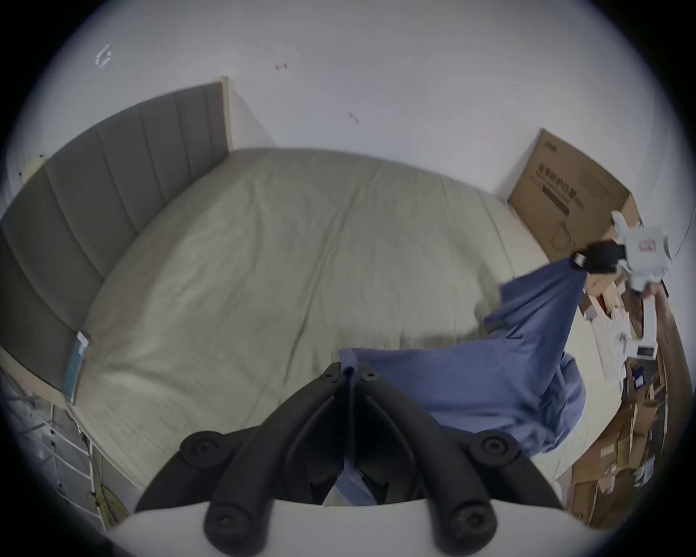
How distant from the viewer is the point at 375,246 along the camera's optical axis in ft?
1.438

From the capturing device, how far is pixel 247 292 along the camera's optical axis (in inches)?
12.81

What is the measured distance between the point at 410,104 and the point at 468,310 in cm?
83.7

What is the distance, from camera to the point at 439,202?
2.098 ft

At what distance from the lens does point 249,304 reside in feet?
1.022

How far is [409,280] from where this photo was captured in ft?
1.287

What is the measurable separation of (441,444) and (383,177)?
2.549 ft

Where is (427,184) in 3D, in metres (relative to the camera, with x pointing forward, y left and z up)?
(0.728, -0.314, 0.378)

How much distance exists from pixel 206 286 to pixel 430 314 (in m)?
0.409

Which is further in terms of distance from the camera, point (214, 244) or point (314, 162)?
point (314, 162)

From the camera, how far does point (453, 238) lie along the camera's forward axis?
0.514 meters

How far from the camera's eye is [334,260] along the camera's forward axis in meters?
0.397

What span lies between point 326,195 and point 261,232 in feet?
0.737

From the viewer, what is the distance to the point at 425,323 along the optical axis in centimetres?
33.7

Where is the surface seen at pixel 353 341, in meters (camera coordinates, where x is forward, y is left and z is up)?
(0.301, -0.009, -0.094)

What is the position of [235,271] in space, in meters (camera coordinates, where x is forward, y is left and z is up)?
(0.347, 0.210, 0.014)

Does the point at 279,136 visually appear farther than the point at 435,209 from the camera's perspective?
Yes

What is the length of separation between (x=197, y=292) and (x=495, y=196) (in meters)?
1.319

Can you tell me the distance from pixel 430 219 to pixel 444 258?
159mm

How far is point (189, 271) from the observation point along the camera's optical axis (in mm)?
329

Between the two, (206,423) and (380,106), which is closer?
(206,423)

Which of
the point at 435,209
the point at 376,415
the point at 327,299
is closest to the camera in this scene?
the point at 376,415

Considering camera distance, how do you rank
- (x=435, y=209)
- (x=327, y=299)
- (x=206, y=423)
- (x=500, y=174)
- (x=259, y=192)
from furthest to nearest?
1. (x=500, y=174)
2. (x=435, y=209)
3. (x=259, y=192)
4. (x=327, y=299)
5. (x=206, y=423)
